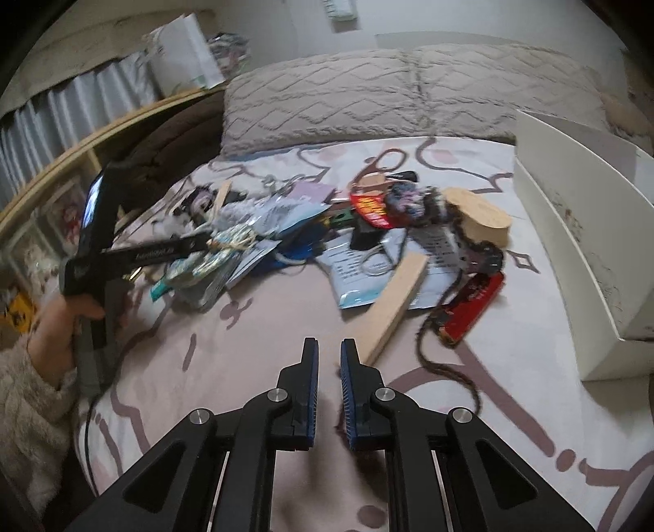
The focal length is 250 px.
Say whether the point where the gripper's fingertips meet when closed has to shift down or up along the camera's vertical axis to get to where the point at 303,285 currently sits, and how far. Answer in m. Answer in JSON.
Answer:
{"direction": "up", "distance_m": 0.034}

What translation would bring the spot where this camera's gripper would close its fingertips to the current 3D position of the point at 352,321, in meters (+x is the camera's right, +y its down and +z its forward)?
(0.015, -0.009, 0.047)

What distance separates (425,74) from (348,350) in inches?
32.14

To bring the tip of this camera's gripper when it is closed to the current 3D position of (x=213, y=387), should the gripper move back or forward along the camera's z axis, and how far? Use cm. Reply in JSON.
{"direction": "forward", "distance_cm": 2.6}

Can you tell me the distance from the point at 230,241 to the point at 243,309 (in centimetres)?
7.4

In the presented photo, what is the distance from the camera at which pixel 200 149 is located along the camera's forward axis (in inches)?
25.95

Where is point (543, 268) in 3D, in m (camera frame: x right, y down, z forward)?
(0.193, -0.013, 0.167)

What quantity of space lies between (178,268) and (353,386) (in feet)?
0.69

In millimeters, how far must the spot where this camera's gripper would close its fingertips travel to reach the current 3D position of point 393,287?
62

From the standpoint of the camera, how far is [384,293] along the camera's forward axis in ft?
0.53

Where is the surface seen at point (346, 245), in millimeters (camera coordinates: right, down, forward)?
(15, -35, 235)

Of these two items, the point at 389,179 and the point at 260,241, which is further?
the point at 389,179

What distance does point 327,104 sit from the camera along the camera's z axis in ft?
1.92

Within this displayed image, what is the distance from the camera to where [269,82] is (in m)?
0.61

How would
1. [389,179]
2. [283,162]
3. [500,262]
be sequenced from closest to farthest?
[500,262] < [389,179] < [283,162]

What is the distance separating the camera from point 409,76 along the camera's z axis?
534mm

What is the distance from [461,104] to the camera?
48.4 centimetres

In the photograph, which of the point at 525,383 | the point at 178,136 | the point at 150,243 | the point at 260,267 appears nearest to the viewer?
the point at 525,383

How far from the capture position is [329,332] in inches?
6.84

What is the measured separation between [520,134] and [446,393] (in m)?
0.32

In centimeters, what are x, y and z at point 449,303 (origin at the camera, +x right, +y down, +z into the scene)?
(8.1, 1.4, 15.7)

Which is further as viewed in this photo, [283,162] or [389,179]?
[283,162]

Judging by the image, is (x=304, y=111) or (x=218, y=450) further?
(x=304, y=111)

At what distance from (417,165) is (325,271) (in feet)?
0.85

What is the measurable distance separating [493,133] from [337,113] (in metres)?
0.42

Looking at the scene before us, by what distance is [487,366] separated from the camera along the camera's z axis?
12.5 cm

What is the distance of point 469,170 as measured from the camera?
0.32m
